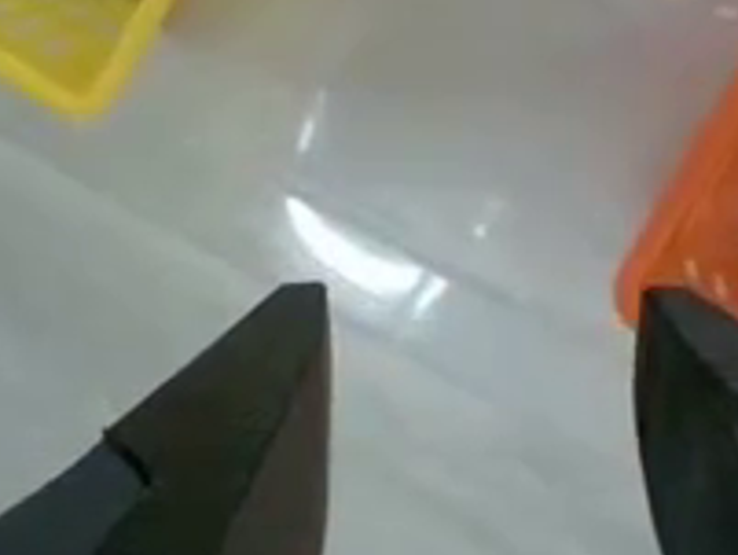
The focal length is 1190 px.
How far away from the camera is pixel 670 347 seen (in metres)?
0.096

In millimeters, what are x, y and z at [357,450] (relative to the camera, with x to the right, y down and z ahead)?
(-2, 40, 289)

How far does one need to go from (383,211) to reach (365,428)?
5.2 centimetres

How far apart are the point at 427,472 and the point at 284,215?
7.0 cm

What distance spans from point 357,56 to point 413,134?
0.022 meters

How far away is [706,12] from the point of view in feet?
0.843

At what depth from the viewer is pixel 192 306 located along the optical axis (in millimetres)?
287

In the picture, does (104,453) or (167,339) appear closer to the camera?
(104,453)

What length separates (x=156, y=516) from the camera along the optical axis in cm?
6.6

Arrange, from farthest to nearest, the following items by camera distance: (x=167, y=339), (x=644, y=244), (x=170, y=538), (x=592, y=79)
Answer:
(x=167, y=339)
(x=592, y=79)
(x=644, y=244)
(x=170, y=538)

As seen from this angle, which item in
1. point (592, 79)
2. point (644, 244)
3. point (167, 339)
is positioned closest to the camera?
point (644, 244)

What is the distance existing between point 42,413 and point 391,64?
0.121 metres

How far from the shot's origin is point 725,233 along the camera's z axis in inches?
10.31

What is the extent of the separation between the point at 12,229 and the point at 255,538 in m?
0.234

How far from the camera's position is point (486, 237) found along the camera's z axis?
274 millimetres

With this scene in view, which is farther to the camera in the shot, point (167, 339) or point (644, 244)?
point (167, 339)

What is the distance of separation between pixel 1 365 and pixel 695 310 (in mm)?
229

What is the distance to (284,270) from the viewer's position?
282 mm

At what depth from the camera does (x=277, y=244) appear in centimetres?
28.1

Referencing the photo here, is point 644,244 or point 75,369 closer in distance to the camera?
point 644,244

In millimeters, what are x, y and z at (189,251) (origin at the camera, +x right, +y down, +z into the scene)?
(-42, -7, 284)

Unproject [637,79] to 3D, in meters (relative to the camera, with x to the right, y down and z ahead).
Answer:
(0.060, -0.044, 0.262)

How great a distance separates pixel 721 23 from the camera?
257 mm
